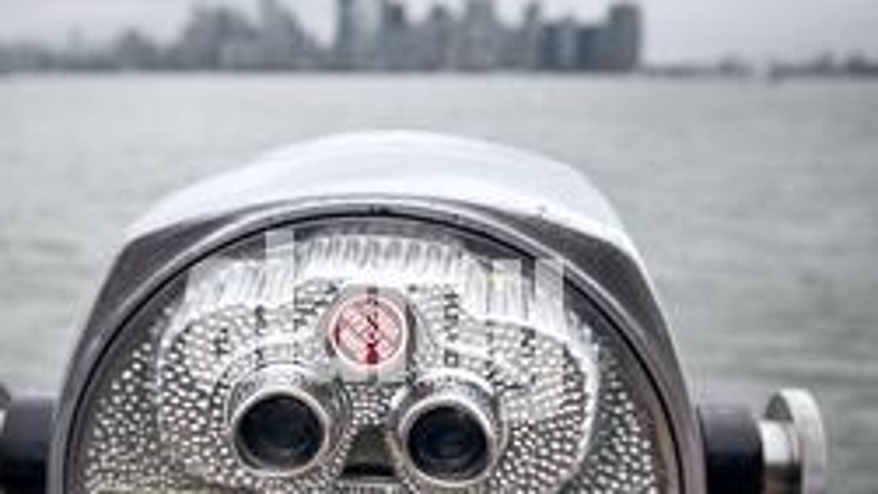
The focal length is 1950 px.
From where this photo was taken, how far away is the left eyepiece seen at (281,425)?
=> approx. 1115 mm
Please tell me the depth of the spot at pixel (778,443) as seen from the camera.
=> approx. 1206 mm
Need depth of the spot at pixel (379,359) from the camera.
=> approx. 1086 mm
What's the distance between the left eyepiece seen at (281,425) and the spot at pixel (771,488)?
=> approx. 315 mm
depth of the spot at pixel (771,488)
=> approx. 1206 mm
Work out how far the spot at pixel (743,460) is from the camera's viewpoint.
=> approx. 1196 mm
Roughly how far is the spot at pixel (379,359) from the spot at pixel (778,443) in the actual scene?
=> approx. 279 mm
